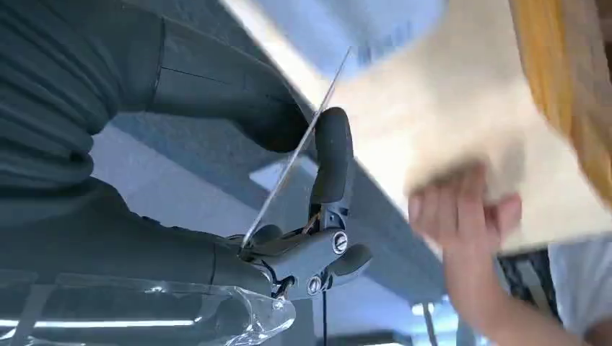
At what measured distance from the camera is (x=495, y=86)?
250mm

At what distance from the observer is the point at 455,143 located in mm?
299

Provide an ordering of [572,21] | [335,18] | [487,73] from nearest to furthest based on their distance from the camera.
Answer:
1. [572,21]
2. [335,18]
3. [487,73]

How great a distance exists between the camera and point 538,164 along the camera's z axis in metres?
0.322

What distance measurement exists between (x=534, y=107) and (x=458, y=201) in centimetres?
10.5

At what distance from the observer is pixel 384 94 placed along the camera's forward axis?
0.252m

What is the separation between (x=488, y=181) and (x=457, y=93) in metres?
0.141

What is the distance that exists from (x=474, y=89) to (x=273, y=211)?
137.9 centimetres

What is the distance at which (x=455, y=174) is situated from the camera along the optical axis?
1.105 ft

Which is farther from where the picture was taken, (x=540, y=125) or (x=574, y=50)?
(x=540, y=125)

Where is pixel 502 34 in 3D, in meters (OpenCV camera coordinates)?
(0.137, -0.099, 0.216)

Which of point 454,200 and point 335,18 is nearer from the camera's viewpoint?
point 335,18

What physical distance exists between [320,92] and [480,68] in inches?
4.85

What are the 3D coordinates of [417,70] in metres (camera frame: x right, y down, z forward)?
(0.084, -0.080, 0.235)

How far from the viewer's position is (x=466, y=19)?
0.207m

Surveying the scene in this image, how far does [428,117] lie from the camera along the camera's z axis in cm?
27.3

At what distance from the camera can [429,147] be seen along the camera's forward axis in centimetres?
30.4
